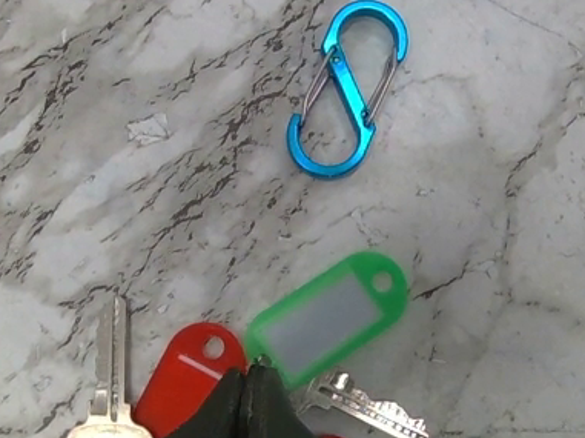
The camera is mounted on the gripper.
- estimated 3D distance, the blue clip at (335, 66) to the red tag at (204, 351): 8 cm.
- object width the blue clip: 2 cm.
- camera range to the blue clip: 16 cm.
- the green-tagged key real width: 2 cm.
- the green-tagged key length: 4 cm.
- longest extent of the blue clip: 5 cm.
